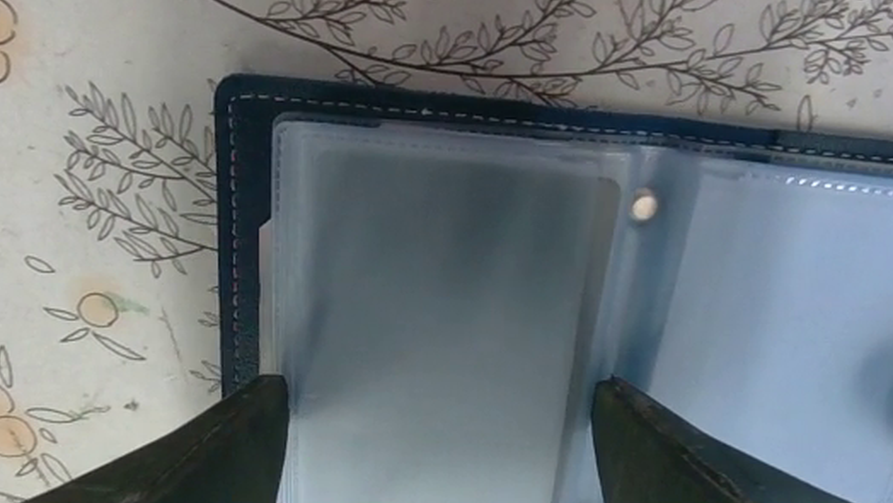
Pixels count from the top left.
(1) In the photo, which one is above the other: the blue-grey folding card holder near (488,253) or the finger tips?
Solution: the blue-grey folding card holder near (488,253)
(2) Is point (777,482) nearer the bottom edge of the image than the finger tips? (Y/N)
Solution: Y
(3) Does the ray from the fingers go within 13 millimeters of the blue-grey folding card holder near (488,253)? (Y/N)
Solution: N
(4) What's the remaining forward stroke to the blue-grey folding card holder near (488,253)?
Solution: 1.3 centimeters
